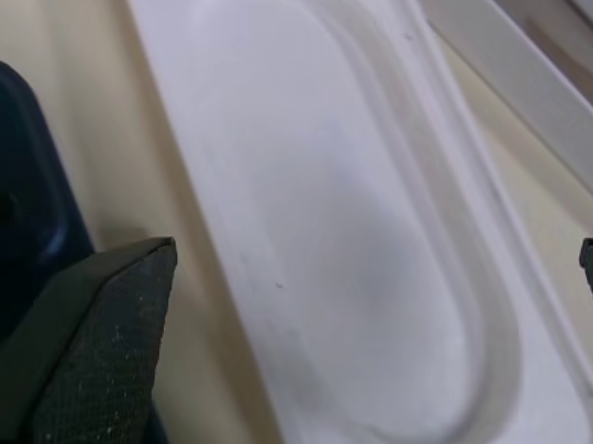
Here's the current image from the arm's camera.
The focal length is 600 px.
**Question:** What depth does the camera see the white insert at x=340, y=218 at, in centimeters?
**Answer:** 14.4

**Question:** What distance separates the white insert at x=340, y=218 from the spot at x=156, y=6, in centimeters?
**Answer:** 6.6

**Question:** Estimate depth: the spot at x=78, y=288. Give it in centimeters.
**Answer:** 7.5

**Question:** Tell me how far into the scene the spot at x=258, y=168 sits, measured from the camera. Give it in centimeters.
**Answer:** 13.7

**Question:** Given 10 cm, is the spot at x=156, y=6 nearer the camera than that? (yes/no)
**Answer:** No

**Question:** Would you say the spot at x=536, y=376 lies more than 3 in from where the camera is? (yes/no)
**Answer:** Yes

